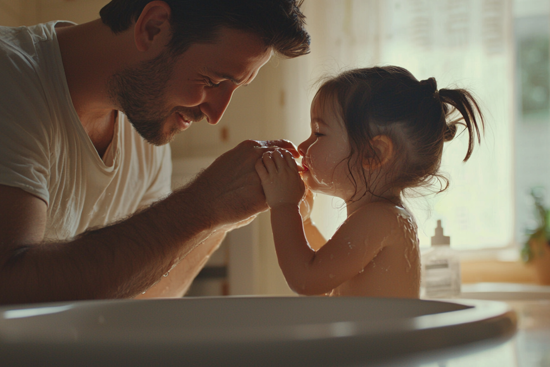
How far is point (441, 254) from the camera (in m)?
1.128
